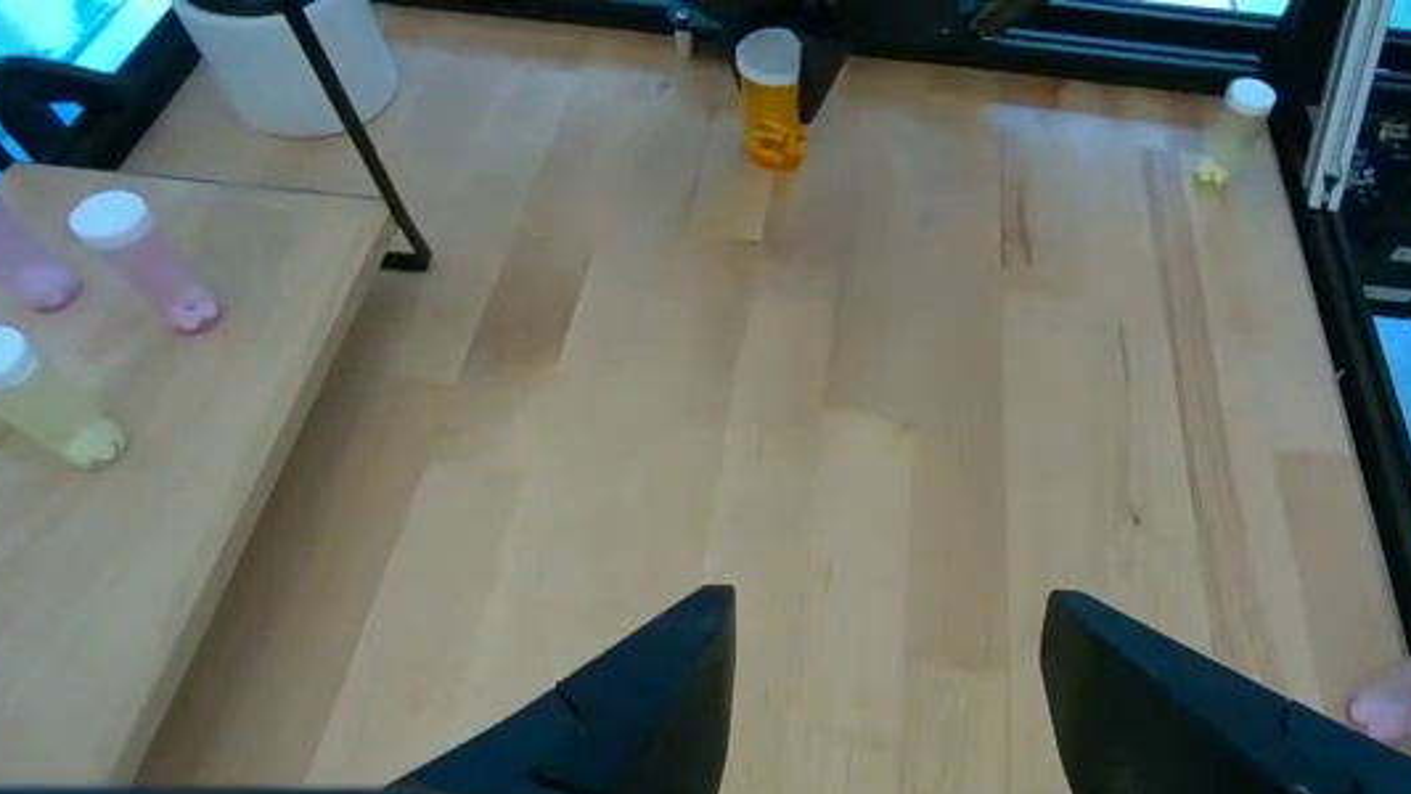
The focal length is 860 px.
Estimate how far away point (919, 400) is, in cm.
44.9
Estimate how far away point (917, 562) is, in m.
0.40
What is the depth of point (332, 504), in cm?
39.8
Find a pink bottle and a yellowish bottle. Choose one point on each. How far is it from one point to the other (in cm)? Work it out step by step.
Pink bottle: pixel (109, 220), depth ≈ 33.5 cm
Yellowish bottle: pixel (22, 393), depth ≈ 30.9 cm
Gap across the image ≈ 7.2 cm
Depth gap = 33.5 - 30.9 = 2.6 cm
Straight-line distance = √(gap across the image² + depth gap²) = √(7.2² + 2.6²) = 7.7 cm
